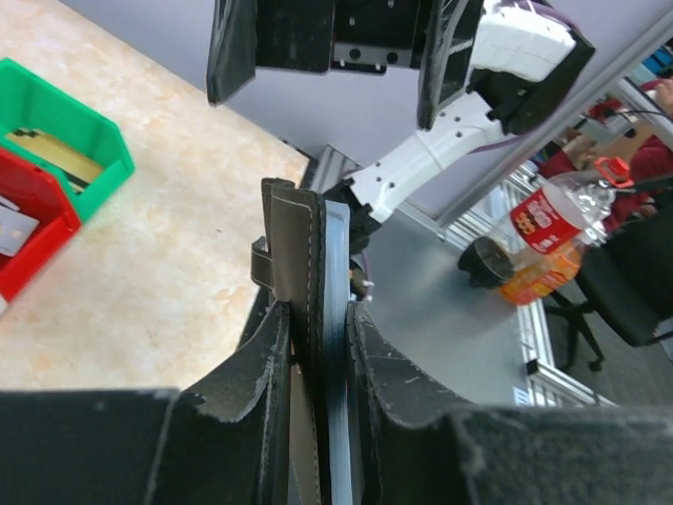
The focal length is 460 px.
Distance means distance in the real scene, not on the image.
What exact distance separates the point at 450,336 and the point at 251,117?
56.1cm

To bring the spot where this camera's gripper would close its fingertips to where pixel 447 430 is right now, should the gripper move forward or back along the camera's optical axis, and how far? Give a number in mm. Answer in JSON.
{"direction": "back", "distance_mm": 107}

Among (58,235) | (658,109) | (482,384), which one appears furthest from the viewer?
(658,109)

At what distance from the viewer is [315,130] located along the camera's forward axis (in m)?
0.906

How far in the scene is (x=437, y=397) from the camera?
7.7 centimetres

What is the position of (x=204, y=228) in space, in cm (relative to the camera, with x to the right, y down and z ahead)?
(-18.6, -3.3, 63.4)

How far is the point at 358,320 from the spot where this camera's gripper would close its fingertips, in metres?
0.028

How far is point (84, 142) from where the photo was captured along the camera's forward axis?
0.565 metres

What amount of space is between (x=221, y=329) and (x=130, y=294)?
4.51 inches

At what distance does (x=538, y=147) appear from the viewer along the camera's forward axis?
84.3cm

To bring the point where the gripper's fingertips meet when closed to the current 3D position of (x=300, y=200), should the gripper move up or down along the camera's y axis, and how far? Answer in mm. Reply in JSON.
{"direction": "up", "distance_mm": 35}

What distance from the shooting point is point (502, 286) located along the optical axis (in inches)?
37.02

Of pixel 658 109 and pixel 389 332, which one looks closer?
pixel 389 332

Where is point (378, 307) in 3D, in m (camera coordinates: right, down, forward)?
(0.066, 0.089, 0.735)

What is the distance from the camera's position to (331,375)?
4.85 inches

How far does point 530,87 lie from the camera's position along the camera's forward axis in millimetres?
520

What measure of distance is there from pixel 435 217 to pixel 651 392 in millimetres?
2744

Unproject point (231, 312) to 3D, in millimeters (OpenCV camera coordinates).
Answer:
(-135, 78, 582)

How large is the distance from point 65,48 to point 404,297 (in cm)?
67.3

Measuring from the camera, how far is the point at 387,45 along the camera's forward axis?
0.243 meters

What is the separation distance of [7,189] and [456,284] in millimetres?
739

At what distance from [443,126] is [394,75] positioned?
294 millimetres

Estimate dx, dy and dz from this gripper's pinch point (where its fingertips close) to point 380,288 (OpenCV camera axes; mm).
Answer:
(77, 41, 615)

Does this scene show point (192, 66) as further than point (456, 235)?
No

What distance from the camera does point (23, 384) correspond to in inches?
16.14

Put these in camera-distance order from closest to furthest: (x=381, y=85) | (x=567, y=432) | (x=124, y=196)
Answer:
(x=567, y=432) → (x=124, y=196) → (x=381, y=85)

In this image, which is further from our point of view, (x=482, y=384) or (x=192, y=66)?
(x=192, y=66)
